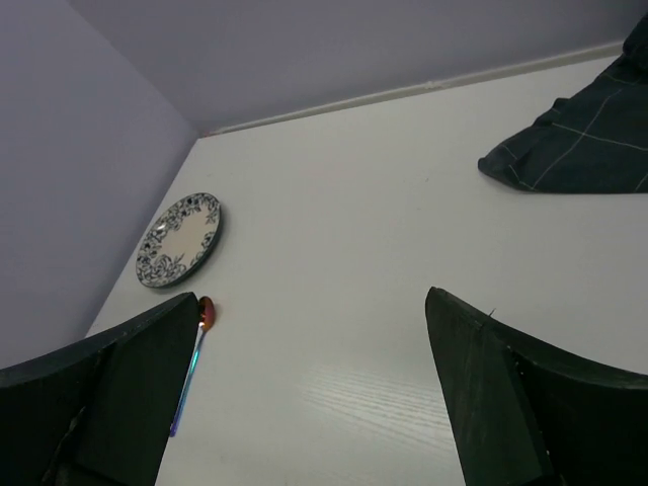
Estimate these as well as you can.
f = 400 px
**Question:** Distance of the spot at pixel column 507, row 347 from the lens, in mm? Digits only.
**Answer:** 89

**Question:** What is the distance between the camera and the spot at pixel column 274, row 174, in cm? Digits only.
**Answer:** 75.9

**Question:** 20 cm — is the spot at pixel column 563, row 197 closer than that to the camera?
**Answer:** no

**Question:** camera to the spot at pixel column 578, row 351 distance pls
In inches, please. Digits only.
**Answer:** 14.5

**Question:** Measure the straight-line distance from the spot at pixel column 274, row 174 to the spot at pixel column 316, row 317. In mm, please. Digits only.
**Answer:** 332

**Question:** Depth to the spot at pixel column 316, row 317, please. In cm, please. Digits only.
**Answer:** 53.4

